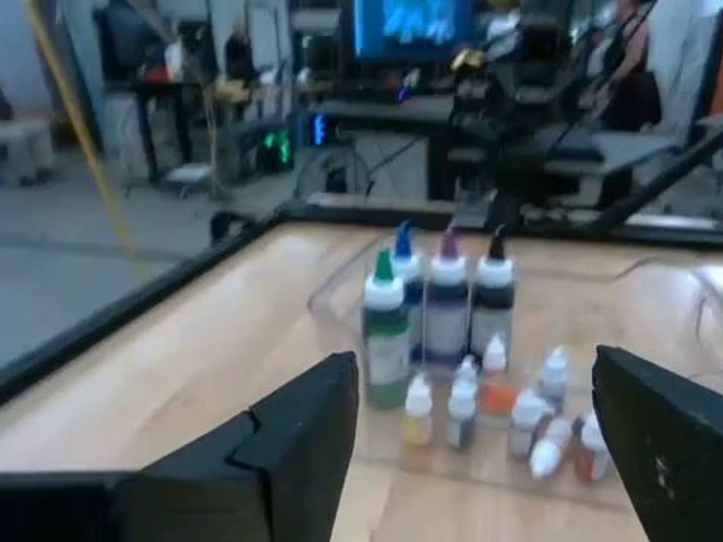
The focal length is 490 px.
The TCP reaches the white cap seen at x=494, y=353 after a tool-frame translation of 1.7 inches right, 5.3 inches down and 9.7 inches forward.
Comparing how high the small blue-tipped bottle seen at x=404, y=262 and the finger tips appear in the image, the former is higher.
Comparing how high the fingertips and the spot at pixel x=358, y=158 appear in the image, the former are lower.
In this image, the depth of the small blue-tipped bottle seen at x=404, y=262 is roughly 14.8 inches.
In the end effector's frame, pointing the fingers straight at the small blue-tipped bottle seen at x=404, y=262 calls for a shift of 1.1 inches left and 2.5 inches down.
